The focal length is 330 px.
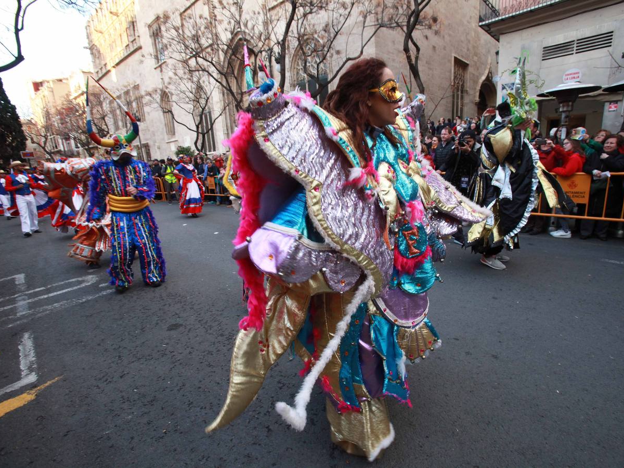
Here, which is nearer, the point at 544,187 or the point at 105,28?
the point at 544,187

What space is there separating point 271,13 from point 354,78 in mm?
17592

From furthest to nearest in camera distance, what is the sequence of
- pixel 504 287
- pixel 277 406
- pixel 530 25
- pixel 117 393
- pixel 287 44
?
1. pixel 287 44
2. pixel 530 25
3. pixel 504 287
4. pixel 117 393
5. pixel 277 406

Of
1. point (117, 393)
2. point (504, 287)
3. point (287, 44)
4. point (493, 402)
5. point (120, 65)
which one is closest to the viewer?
point (493, 402)

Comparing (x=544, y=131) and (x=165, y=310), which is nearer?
(x=165, y=310)

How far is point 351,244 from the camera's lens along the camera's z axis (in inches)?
44.0

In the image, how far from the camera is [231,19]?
16.7 meters

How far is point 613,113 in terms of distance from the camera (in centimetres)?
1033

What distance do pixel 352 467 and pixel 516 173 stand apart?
3.69 m

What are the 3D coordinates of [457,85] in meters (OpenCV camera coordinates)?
(8.81, -8.97, 19.89)

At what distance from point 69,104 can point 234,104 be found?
66.9 feet

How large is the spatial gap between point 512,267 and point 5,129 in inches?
1402

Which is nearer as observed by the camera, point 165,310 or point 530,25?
point 165,310

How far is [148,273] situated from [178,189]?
1142cm

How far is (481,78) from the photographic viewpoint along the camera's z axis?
21977mm

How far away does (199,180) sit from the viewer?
11.8 m

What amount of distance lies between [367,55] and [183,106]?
16.6 m

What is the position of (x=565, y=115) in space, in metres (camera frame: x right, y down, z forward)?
(7.16, -3.35, 9.18)

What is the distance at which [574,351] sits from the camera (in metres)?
2.43

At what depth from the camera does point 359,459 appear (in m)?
1.70

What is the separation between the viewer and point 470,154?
4.73m

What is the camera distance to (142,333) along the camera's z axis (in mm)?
3253

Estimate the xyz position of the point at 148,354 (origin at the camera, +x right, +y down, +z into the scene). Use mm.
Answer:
(-1383, 1022, 2872)
